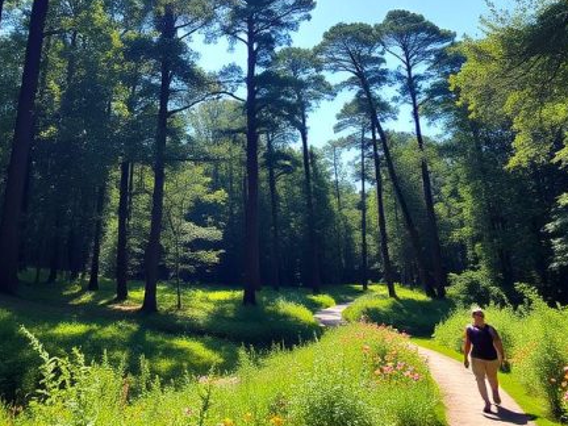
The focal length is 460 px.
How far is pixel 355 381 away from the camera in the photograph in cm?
513

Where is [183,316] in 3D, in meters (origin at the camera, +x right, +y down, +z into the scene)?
(-3.99, 3.78, 17.03)

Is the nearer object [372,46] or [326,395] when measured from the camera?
[326,395]

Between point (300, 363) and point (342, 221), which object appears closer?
point (300, 363)

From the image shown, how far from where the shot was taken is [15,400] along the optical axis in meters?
7.61

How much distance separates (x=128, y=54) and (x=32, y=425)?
1490 centimetres

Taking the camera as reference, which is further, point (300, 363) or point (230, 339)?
point (230, 339)

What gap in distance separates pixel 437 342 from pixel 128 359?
11572 millimetres

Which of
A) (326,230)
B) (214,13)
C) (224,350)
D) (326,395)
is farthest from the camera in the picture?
(326,230)

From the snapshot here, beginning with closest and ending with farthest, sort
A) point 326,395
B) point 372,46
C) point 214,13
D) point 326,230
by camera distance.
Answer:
point 326,395 → point 214,13 → point 372,46 → point 326,230

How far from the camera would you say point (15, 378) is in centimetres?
822

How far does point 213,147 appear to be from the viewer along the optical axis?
29794 mm

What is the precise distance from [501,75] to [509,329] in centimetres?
819

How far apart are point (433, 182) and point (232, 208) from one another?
19048 mm

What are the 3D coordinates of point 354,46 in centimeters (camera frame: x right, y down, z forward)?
(364, -966, 2655)

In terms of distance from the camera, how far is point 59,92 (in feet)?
63.9

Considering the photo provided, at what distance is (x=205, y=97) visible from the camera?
62.0 ft

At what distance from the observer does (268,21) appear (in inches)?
808

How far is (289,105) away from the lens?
20572mm

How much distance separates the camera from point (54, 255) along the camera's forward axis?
20506 mm

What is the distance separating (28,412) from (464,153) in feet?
85.4

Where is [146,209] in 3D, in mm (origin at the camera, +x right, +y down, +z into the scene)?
(-7231, -248, 22416)

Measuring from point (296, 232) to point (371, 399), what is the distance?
4280 centimetres
